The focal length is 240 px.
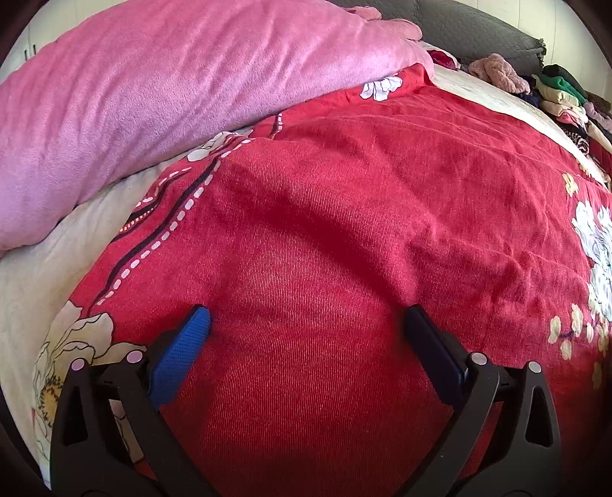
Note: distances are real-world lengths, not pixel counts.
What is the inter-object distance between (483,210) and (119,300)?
0.679 feet

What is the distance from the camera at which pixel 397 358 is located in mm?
83

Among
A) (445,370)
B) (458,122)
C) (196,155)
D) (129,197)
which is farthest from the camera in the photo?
(458,122)

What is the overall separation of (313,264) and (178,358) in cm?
6.9

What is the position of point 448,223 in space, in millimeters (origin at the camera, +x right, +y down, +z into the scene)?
(74, -11, 105)

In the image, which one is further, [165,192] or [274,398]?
[165,192]

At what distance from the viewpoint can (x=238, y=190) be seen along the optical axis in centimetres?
11.4

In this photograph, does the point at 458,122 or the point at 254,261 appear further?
the point at 458,122

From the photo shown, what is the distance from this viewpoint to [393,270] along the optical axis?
0.098 m

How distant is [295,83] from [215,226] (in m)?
0.180

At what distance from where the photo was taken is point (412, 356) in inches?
3.25

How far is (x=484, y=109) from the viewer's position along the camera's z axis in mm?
254

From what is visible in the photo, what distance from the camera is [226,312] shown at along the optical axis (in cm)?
9.6

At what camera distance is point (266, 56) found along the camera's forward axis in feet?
0.541

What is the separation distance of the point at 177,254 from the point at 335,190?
0.281 ft

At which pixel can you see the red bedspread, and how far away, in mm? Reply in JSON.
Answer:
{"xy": [344, 229], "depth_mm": 103}

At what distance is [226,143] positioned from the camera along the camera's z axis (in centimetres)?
13.6

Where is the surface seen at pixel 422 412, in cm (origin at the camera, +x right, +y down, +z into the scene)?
(4.6, 6.6, 6.6)
